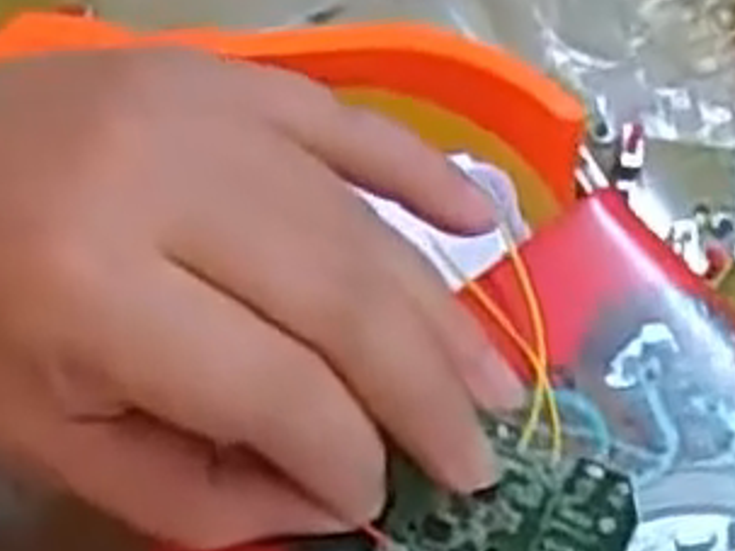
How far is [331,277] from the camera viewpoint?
27.0 cm

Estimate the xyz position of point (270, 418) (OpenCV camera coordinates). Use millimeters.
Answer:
(-16, 23, 266)

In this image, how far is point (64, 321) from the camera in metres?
0.259

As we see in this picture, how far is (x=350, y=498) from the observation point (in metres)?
0.280

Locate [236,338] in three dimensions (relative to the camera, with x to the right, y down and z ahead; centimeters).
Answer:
(-2.1, 1.0, 26.2)

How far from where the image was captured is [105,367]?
26.3cm

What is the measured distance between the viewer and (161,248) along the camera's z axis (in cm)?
25.9

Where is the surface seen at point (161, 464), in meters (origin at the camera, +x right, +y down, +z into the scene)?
(-0.036, 0.033, 0.285)

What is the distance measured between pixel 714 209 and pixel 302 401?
0.196m

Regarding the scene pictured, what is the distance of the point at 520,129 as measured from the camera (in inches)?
14.59

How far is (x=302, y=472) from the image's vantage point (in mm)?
272

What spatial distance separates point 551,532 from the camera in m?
0.288

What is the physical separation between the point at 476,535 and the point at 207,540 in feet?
0.158

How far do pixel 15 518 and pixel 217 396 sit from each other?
147mm

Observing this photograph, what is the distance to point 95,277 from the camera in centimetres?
25.7

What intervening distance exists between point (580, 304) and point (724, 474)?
4.4 centimetres

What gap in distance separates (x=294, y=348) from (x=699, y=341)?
3.63 inches

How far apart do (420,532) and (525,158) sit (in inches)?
4.37
